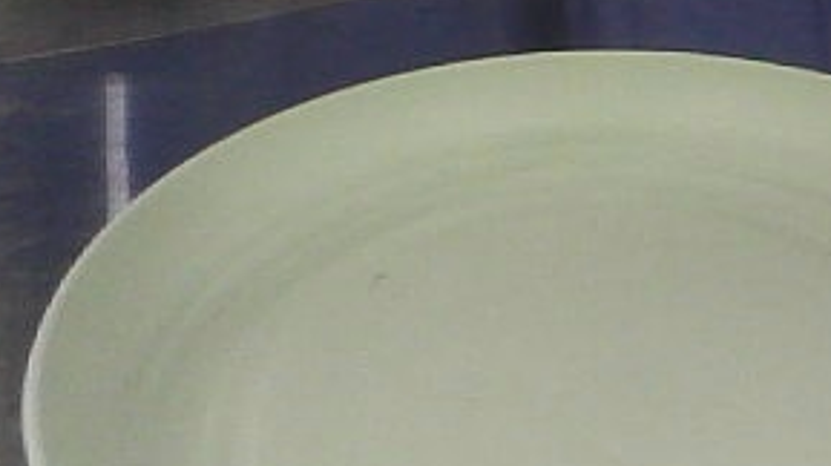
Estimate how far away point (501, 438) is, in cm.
27.7
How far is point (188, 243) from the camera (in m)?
0.323
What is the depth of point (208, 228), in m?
0.329
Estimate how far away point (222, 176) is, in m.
0.337
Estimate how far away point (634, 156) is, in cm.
37.5
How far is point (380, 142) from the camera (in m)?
0.366
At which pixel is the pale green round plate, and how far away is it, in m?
(542, 404), 0.286 m
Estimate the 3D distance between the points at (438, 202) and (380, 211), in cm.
1.5
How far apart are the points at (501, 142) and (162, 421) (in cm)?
12.5
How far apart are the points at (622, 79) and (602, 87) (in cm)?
0.6
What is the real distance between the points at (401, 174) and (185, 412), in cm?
9.7
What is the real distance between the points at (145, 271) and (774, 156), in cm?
15.8
